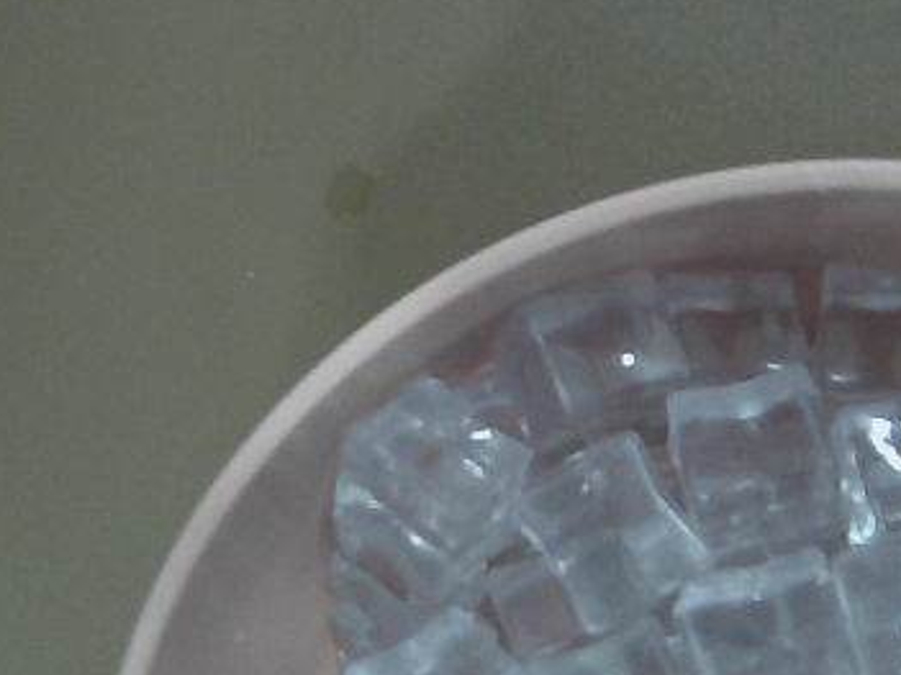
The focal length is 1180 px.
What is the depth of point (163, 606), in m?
0.186
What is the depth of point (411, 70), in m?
0.232
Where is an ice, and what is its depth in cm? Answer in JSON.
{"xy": [776, 606], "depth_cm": 19.1}
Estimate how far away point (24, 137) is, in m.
0.237
